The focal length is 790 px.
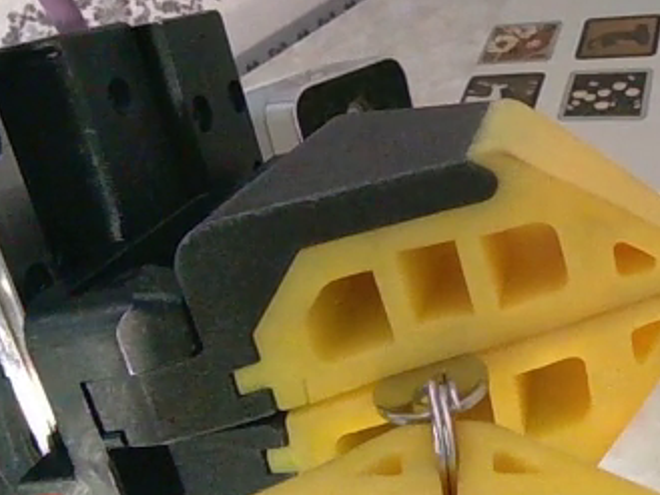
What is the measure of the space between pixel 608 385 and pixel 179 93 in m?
0.080

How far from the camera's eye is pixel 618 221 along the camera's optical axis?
3.81 inches

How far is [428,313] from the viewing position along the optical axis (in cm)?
9.9

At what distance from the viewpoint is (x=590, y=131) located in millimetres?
323

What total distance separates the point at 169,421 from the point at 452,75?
48.2cm

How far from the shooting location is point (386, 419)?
0.325 ft

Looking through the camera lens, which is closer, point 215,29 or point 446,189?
point 446,189

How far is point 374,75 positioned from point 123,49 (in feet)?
0.259

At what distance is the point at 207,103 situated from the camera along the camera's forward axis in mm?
139

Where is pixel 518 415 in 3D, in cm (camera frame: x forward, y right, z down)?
(10.4, 2.5, 2.2)

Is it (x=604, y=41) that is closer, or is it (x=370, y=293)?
(x=370, y=293)

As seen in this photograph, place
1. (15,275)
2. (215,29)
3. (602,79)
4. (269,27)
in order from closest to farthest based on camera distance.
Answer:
(15,275) → (215,29) → (602,79) → (269,27)

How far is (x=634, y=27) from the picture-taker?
367mm

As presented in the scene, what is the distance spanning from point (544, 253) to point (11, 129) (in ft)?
0.247

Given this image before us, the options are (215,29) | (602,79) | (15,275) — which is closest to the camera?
(15,275)

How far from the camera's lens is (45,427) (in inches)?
4.38

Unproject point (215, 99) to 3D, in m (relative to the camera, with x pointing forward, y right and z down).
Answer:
(0.142, -0.020, -0.026)

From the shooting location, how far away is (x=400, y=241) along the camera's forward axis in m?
0.095

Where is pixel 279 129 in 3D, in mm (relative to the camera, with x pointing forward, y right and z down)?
(176, -11, -26)

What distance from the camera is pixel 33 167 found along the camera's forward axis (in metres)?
0.117

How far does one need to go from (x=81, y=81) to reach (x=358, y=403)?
58 mm
